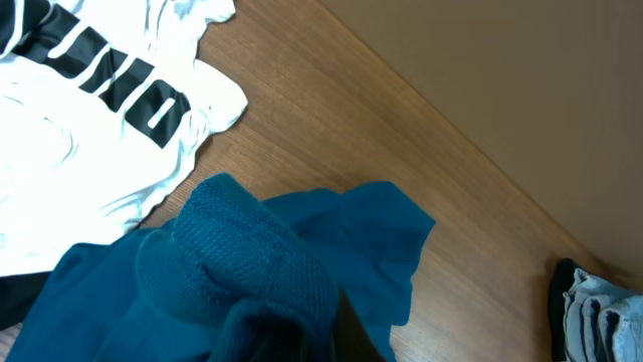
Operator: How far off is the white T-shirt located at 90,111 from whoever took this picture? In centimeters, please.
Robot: 30.7 cm
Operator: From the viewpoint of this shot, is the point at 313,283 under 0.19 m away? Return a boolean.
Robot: True
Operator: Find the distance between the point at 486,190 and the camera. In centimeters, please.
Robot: 59.1 cm
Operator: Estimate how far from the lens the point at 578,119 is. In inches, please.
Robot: 17.9 in
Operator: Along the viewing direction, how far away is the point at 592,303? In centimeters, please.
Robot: 56.2 cm
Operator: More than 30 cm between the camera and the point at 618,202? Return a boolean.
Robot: True
